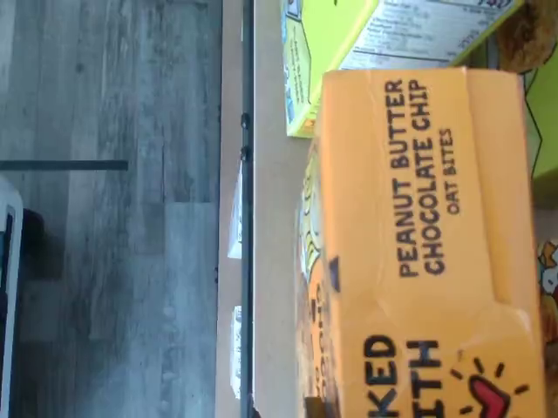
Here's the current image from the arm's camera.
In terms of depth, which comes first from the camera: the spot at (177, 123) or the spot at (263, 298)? The spot at (263, 298).
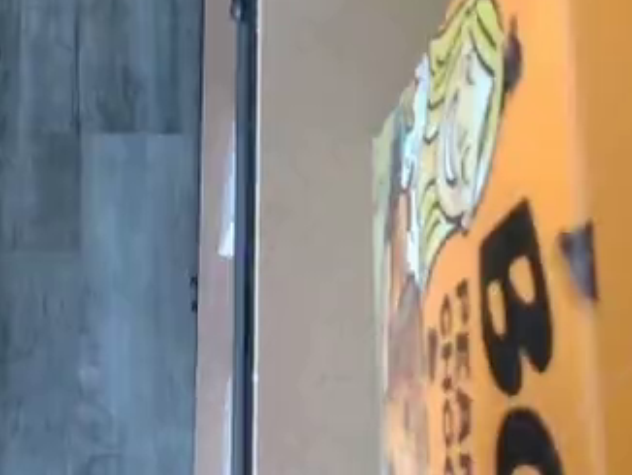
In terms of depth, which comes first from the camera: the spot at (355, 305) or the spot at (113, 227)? The spot at (355, 305).
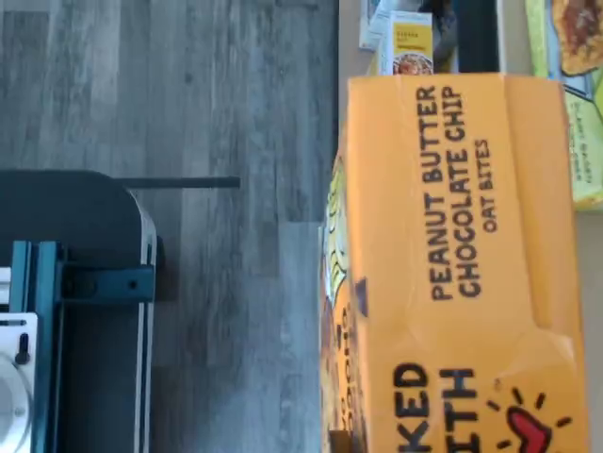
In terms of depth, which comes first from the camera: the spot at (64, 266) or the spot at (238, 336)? The spot at (64, 266).
